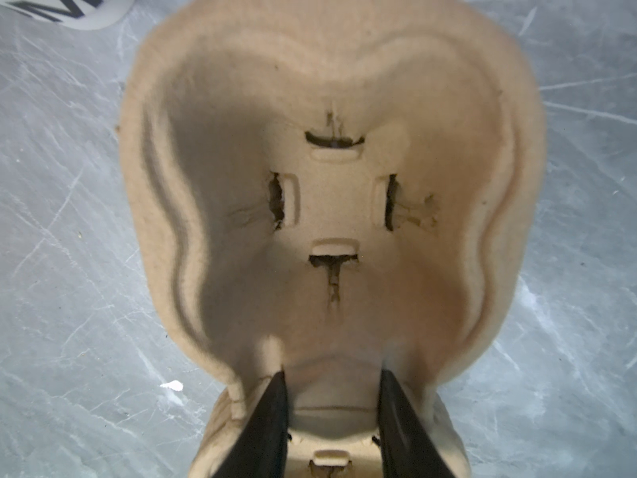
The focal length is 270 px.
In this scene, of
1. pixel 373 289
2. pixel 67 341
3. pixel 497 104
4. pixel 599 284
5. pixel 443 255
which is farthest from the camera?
pixel 67 341

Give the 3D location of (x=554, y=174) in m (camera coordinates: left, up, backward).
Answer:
(-0.120, 0.031, -0.128)

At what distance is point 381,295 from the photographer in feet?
0.346

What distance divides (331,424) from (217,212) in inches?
2.90

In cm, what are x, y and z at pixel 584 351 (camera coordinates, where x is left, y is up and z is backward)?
(-16.0, -6.3, -15.3)

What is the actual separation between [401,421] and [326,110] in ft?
0.275

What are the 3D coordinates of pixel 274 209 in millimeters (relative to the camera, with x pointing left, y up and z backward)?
(18, 12, -113)

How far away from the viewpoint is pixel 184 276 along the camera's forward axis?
80mm

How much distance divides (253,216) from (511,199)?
0.082 meters

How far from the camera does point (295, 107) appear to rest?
0.081 metres

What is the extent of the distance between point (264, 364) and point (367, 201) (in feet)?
0.223

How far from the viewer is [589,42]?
0.369ft

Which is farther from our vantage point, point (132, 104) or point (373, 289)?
point (373, 289)

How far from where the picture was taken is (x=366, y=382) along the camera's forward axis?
87 millimetres

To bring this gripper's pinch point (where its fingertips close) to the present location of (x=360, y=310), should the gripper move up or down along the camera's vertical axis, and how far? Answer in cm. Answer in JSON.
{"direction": "up", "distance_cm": 2.4}

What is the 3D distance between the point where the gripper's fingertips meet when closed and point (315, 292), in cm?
3.2

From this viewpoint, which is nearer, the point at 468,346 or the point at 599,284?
the point at 468,346

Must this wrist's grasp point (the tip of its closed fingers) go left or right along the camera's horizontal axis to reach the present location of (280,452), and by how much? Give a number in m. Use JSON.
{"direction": "left", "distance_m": 0.017}

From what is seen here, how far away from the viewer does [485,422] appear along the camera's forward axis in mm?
170

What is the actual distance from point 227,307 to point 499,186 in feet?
0.290

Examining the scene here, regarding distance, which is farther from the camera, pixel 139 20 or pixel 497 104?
pixel 139 20

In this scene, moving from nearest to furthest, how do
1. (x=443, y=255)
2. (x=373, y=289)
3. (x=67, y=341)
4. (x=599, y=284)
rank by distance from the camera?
1. (x=443, y=255)
2. (x=373, y=289)
3. (x=599, y=284)
4. (x=67, y=341)

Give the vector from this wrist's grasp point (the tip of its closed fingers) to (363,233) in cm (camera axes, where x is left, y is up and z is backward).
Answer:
(-1.3, 5.1, -1.6)

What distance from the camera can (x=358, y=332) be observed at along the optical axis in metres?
0.093

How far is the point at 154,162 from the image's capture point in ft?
0.225

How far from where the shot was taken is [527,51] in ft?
0.378
